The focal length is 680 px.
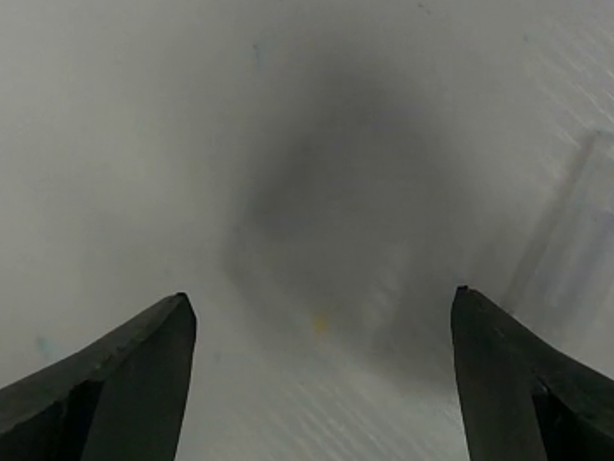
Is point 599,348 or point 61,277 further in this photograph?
point 61,277

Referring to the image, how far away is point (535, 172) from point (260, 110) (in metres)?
0.062

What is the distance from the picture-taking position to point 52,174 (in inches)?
7.14

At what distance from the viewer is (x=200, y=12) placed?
15.5 centimetres

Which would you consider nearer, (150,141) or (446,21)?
(446,21)

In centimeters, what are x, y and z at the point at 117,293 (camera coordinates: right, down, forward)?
(-5.0, 1.7, 18.3)

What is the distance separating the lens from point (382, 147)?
0.147 metres

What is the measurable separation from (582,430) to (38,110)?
15.4 centimetres

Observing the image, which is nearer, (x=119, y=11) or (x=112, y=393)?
(x=112, y=393)

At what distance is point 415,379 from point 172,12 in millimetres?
101

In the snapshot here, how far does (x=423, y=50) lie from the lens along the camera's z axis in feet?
0.455

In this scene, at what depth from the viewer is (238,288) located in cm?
16.9

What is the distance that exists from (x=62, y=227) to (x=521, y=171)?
119 mm

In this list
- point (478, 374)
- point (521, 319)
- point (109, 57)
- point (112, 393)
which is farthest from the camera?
point (109, 57)

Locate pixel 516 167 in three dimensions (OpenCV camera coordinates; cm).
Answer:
(4.3, -1.3, 13.7)

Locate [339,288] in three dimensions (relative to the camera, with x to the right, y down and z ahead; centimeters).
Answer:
(0.8, 1.3, 15.8)

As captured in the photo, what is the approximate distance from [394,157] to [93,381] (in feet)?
0.256

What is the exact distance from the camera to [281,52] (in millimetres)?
150

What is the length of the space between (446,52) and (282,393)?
0.298 feet

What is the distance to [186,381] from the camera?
146 millimetres

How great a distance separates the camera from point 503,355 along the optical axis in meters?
0.105

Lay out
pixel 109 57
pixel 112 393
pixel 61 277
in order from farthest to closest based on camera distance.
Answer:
pixel 61 277
pixel 109 57
pixel 112 393

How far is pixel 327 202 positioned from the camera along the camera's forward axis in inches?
6.09
